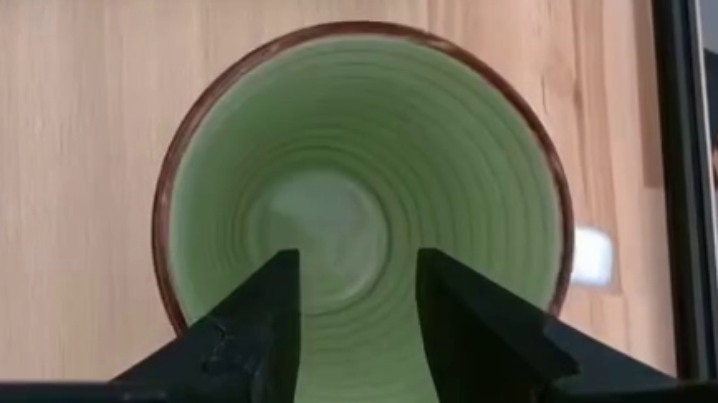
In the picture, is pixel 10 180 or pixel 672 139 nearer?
pixel 10 180

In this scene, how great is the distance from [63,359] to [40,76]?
0.106m

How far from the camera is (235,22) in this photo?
21.3cm

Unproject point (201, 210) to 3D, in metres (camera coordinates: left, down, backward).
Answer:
(0.033, 0.002, -0.111)

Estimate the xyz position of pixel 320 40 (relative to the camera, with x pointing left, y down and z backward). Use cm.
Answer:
(0.8, -3.1, -10.2)

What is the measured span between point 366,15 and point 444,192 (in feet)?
0.402

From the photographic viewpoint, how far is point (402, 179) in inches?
5.42

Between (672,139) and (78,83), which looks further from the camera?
(672,139)

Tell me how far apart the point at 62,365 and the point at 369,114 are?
15.0 cm

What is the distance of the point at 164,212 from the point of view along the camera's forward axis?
98 mm

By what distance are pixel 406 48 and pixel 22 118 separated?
16.0 centimetres

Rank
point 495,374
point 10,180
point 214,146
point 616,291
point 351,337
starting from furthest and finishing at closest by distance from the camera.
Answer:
1. point 616,291
2. point 10,180
3. point 351,337
4. point 214,146
5. point 495,374

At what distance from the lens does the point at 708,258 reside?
0.406m

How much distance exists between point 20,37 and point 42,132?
1.53 inches

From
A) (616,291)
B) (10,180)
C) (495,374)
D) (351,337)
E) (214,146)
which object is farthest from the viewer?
(616,291)

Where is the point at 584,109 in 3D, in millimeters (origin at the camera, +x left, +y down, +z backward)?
(-166, -68, -409)

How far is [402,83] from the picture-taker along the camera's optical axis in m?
0.116

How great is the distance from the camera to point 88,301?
7.58 inches

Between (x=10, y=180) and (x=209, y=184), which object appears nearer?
(x=209, y=184)

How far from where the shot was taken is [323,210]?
0.146 meters

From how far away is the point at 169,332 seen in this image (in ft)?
0.650

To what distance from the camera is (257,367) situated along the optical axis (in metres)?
0.062

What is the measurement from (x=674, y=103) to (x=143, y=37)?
0.381 metres
